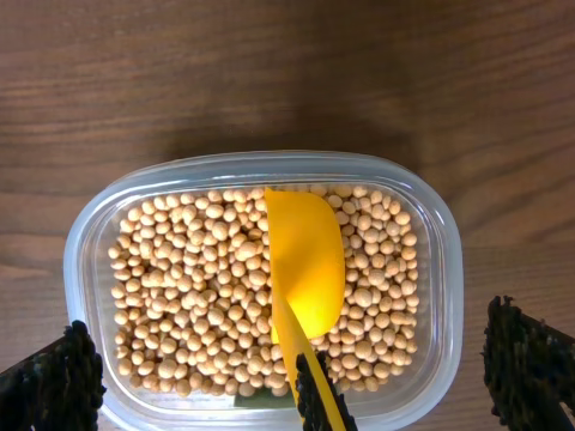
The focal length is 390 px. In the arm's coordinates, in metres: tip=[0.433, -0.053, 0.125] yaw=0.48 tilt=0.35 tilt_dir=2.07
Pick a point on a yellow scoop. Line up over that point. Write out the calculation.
Yellow scoop: pixel (304, 232)
Spot straight below the gripper: (280, 300)
Error right in the picture: about 0.009 m
Error up in the picture: about 0.024 m
Picture right, in the arm's axes = (cos(yaw), sin(yaw)) = (cos(0.48), sin(0.48)) = (0.887, 0.462)
Picture up, in the arm's axes = (-sin(yaw), cos(yaw)) = (-0.462, 0.887)
Move = error right * picture right + error up * picture up = 0.009 * (0.887, 0.462) + 0.024 * (-0.462, 0.887) = (-0.003, 0.025) m
New position = tip + move = (0.433, -0.053) + (-0.003, 0.025) = (0.430, -0.028) m
Distance to move = sqrt((-0.003)^2 + 0.025^2) = 0.025 m
Lined up before moving (within 0.02 m)? 0.025 >= 0.02, so no
